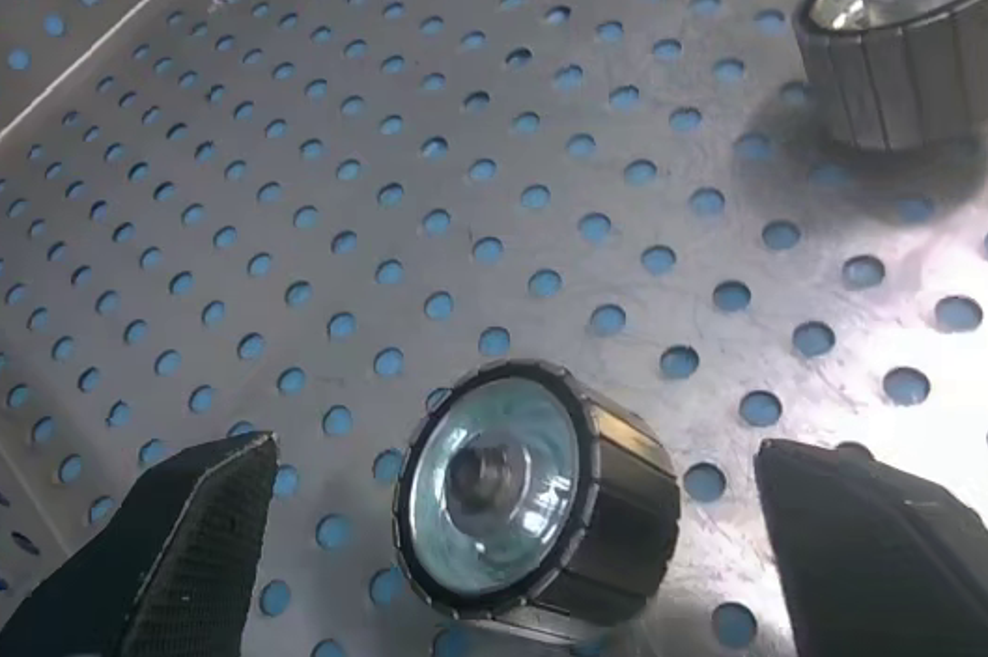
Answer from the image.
- grip width for the roller at pixel (535, 499): 0.041 meters
- the roller at pixel (535, 499) z distance from camera: 0.093 meters
